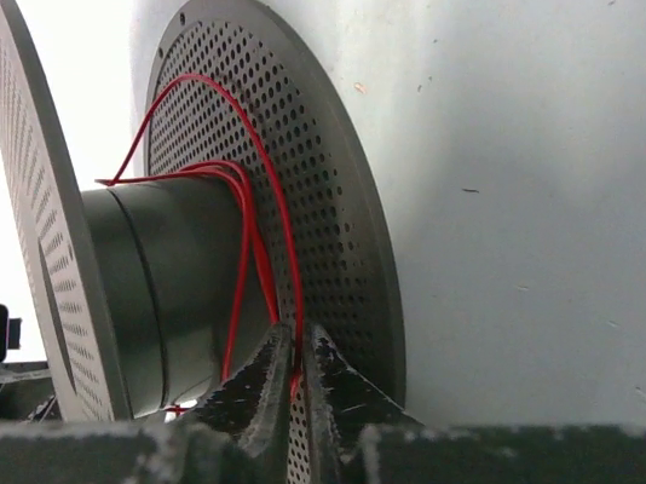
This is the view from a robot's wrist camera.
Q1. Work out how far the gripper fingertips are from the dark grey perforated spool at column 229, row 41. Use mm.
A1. 97 mm.

